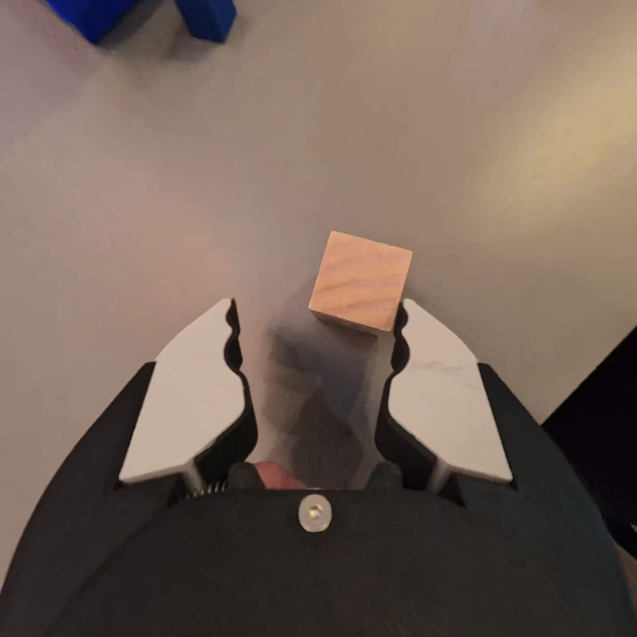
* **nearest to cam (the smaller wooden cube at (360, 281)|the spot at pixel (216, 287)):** the smaller wooden cube at (360, 281)
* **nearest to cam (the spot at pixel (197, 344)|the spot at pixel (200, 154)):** the spot at pixel (197, 344)
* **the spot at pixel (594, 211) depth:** 15.7 cm
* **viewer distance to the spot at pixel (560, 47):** 17.0 cm
